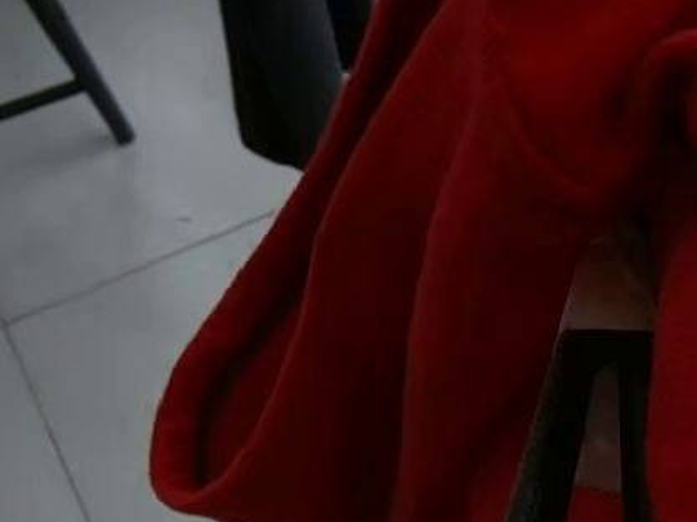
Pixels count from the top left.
* **point (211, 253) depth value:** 1.52 m.
* **front-most of point (312, 84), point (195, 154):** Point (312, 84).
* **spatial distance point (195, 154) to point (5, 164):** 0.25 m.
* **point (5, 164) distance from viewpoint:** 1.64 m.
* **farthest of point (299, 52) and point (109, 250):** Point (109, 250).
* **depth of point (30, 166):** 1.63 m.
* **true distance point (312, 84) to point (299, 52):** 0.03 m.
